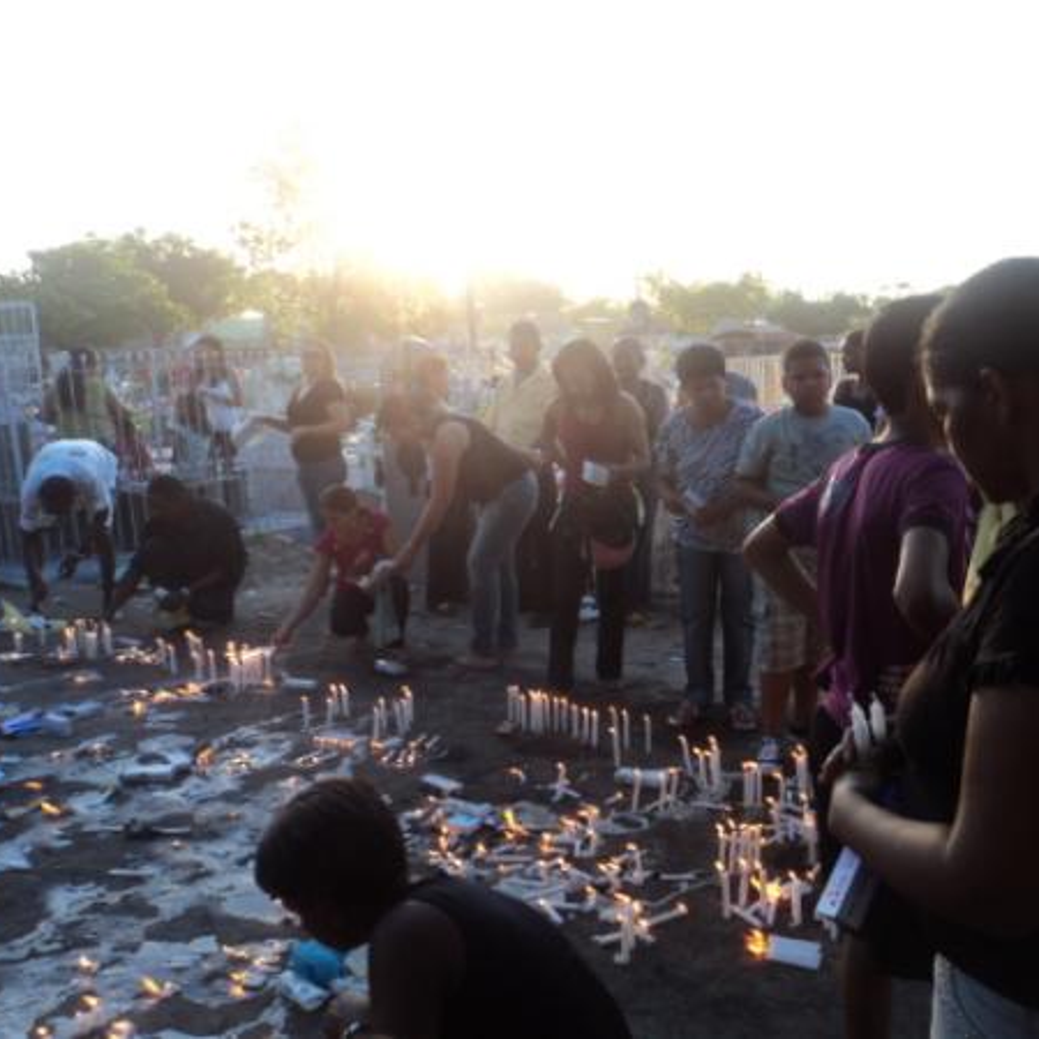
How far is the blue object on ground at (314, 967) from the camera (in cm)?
403.1
